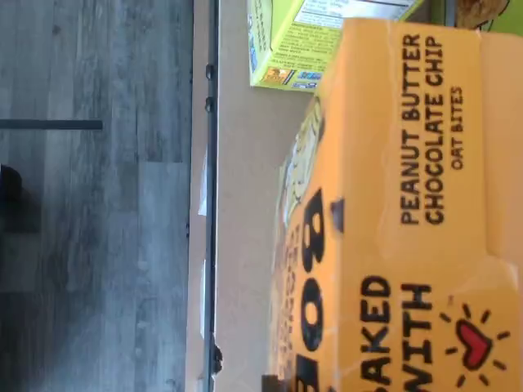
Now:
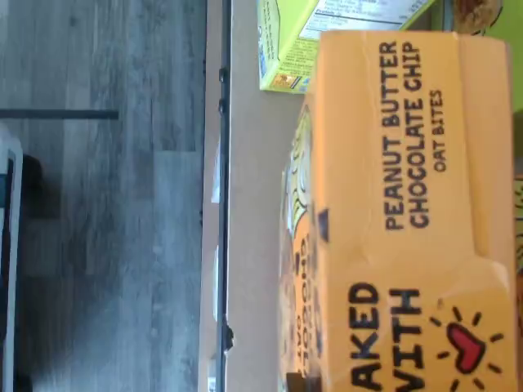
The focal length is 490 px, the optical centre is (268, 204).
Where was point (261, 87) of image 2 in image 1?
[252, 83]
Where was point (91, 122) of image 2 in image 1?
[74, 132]
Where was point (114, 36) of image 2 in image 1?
[98, 45]
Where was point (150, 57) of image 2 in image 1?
[136, 67]
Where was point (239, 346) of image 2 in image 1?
[229, 368]
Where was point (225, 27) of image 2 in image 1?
[212, 21]
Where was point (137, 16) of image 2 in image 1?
[122, 25]
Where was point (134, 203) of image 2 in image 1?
[118, 216]
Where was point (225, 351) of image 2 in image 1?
[213, 375]
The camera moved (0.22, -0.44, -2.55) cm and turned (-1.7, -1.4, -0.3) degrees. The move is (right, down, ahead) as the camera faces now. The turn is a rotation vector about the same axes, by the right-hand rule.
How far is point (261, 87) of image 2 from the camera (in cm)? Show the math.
Match in image 1: (252, 83)
Lens distortion: small
Corrected for the turn = (252, 83) rotated by (1.7, 1.4, 0.3) degrees = (265, 67)
Parallax in y = 67 − 87 = -20 px
Pixels from centre = 67 − 204 = -137 px
Depth = (focal length × move down − pixels from centre × move ahead) ÷ parallax = (490 × (-0.44) − (-137) × (-2.55)) ÷ (-20) = (-215.6 − 349.35) ÷ (-20) = -564.95 ÷ (-20) = 28.2 cm
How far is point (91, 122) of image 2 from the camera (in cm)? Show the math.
Match in image 1: (74, 132)
Lens distortion: small
Corrected for the turn = (74, 132) rotated by (1.7, 1.4, 0.3) degrees = (87, 117)
Parallax in y = 117 − 122 = -5 px, too small to triangulate
Depth by eye ≈ 98.3 cm
